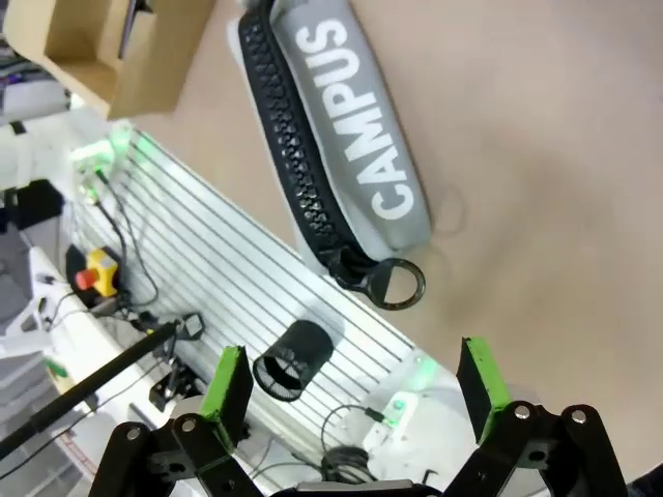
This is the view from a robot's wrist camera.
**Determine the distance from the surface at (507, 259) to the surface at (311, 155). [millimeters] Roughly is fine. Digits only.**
169

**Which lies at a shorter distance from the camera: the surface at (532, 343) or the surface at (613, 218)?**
surface at (613, 218)

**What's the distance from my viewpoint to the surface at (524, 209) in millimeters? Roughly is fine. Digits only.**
252

